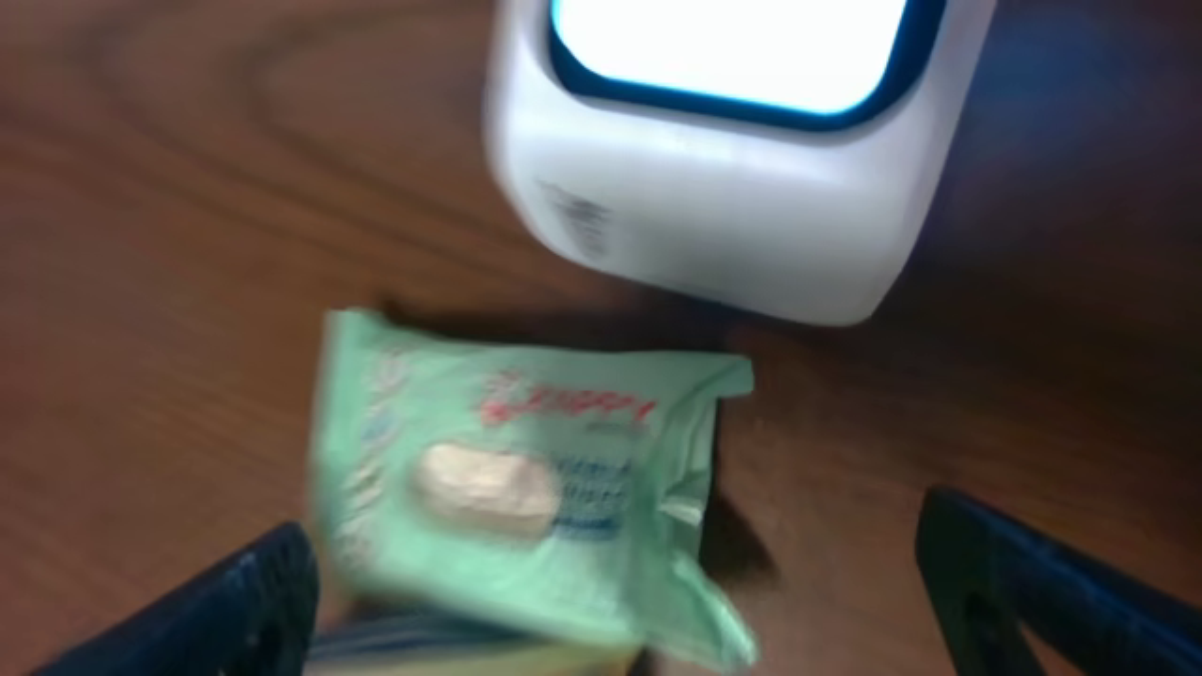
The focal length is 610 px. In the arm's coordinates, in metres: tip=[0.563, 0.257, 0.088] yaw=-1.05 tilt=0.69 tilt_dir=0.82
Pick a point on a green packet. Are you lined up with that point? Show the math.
Green packet: pixel (508, 491)
Going straight down, the gripper lands at: (661, 523)
Error right in the picture ≈ -0.043 m
Error up in the picture ≈ 0.008 m
Picture right, in the arm's axes = (cos(yaw), sin(yaw)) = (cos(-1.05), sin(-1.05)) = (0.498, -0.867)
Picture up, in the arm's axes = (-sin(yaw), cos(yaw)) = (0.867, 0.498)
Move = error right × picture right + error up × picture up = -0.043 × (0.498, -0.867) + 0.008 × (0.867, 0.498) = (-0.014, 0.041) m
Target = tip + move = (0.563, 0.257) + (-0.014, 0.041) = (0.549, 0.298) m
Length of the move = √((-0.014)² + 0.041²) = 0.043 m
Lined up (within 0.02 m)? 0.043 ≥ 0.02, so no
